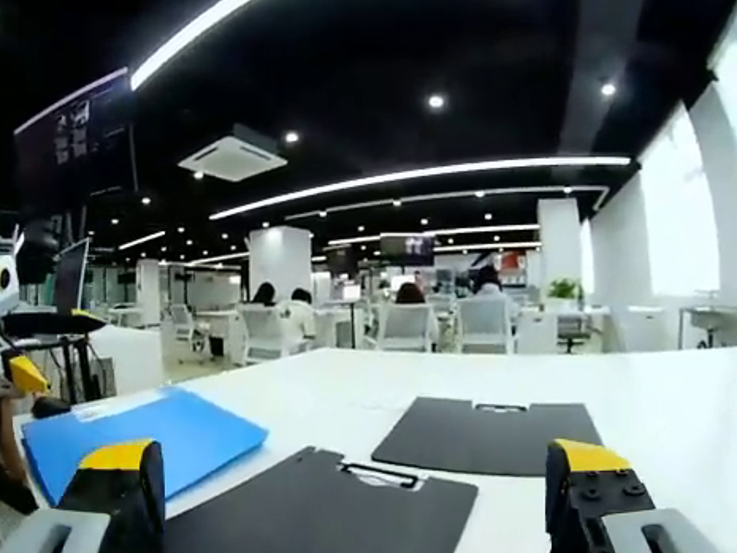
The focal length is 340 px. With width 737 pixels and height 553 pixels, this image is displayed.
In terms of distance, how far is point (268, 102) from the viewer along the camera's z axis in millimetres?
2838

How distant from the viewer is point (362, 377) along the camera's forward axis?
0.859 metres

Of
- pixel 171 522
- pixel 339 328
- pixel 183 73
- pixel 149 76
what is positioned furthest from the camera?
pixel 339 328

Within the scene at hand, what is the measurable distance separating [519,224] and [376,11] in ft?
17.085

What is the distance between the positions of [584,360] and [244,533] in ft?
3.344

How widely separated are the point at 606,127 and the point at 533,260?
3176mm

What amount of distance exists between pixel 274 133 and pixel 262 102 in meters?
0.618

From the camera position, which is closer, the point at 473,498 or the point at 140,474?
the point at 140,474

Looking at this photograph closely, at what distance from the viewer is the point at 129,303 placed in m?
4.879

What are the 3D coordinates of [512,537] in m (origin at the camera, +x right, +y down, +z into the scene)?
(0.136, 0.233, 0.215)

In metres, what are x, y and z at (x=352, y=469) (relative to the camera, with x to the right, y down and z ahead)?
(-0.017, 0.230, 0.353)

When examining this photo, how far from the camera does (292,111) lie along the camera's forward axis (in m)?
3.069

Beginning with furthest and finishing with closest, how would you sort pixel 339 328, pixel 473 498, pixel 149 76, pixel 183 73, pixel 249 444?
pixel 339 328, pixel 183 73, pixel 149 76, pixel 249 444, pixel 473 498

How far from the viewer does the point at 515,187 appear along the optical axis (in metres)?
5.260

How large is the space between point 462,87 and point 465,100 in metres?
0.228

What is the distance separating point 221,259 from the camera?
17.557 ft

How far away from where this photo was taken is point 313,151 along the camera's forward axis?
398.4cm

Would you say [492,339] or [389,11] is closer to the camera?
[389,11]

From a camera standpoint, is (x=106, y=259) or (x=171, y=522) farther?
(x=106, y=259)

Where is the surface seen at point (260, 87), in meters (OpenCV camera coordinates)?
(-0.950, -1.740, 2.604)

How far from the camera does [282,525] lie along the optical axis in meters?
0.229

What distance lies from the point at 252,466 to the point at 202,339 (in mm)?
4890

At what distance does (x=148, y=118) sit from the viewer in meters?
2.591
